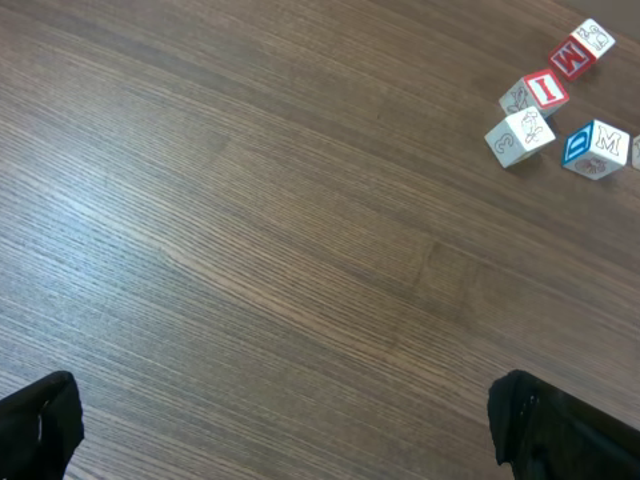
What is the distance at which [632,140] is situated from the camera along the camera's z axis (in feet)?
1.26

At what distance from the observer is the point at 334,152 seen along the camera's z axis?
318 millimetres

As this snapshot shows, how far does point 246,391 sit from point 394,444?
96 millimetres

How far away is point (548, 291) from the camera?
32.2 centimetres

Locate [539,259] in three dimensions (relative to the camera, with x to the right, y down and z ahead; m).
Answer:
(0.161, 0.014, 0.329)

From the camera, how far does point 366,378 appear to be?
27.5cm

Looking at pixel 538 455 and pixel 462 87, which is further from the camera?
pixel 462 87

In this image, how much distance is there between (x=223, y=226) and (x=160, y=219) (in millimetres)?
40

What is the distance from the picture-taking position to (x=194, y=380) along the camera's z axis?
0.25 metres

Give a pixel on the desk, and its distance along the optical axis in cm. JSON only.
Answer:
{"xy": [199, 200], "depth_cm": 28.4}

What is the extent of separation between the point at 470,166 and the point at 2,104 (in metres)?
0.34

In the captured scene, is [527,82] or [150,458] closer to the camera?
[150,458]

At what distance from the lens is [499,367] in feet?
0.97

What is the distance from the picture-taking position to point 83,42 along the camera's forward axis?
0.985ft

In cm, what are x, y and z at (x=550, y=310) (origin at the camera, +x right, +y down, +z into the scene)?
(16.4, 5.0, 31.8)

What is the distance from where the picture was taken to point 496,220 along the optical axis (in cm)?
33.0

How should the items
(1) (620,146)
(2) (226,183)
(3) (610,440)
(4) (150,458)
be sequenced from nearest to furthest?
1. (3) (610,440)
2. (4) (150,458)
3. (2) (226,183)
4. (1) (620,146)

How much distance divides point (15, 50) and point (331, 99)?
0.744ft
